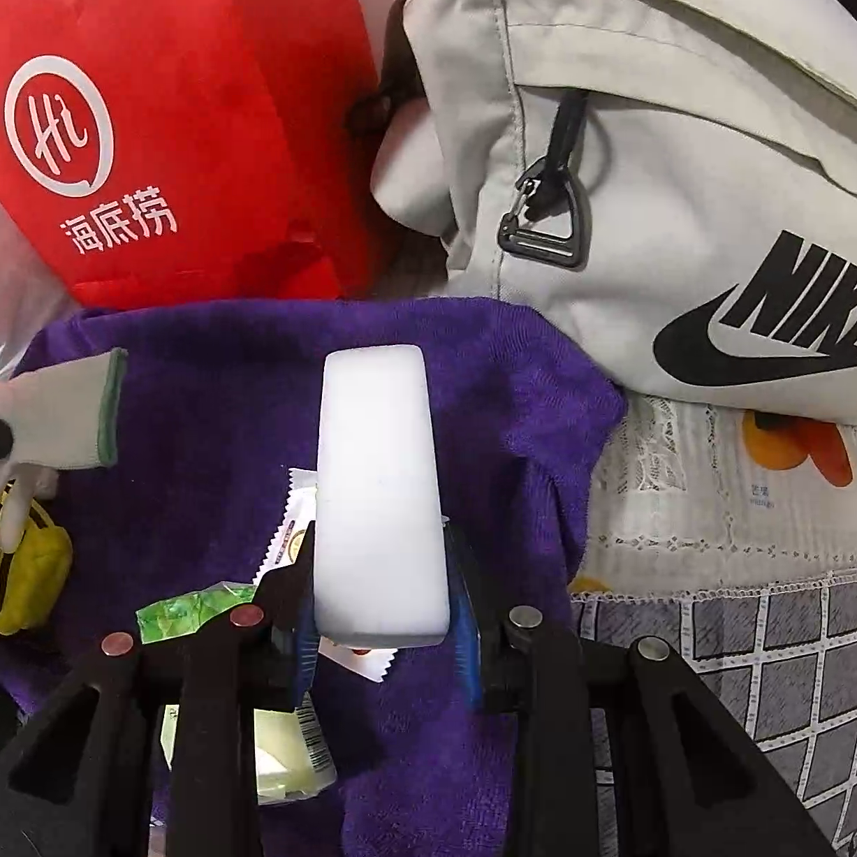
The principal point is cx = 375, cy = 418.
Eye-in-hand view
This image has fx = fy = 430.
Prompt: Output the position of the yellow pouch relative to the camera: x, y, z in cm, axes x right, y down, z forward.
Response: -16.4, 6.9, 13.8

